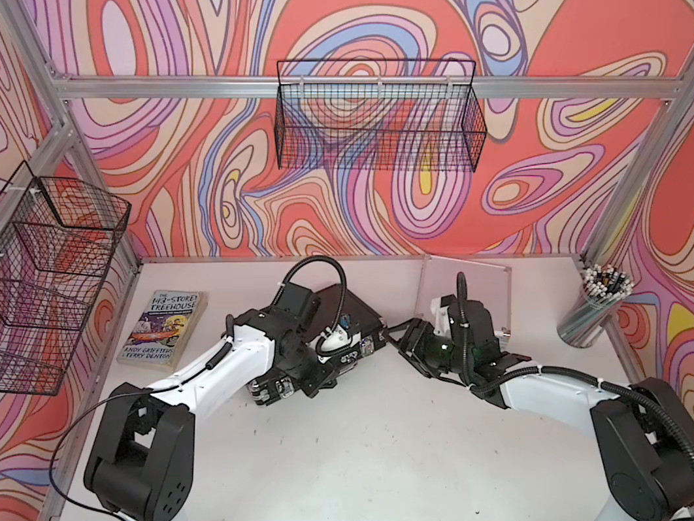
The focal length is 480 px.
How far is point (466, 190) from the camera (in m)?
1.12
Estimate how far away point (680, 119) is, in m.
0.94
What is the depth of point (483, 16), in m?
0.85
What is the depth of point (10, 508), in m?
0.81
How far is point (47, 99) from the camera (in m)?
0.90
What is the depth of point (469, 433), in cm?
92.9
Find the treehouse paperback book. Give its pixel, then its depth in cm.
(166, 326), 105.4 cm
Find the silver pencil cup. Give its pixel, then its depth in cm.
(604, 288), 92.6 cm
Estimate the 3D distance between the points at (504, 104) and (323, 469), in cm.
80.2
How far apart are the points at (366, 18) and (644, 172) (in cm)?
68.3
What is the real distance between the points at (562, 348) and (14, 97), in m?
1.17
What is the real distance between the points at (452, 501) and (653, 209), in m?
0.76
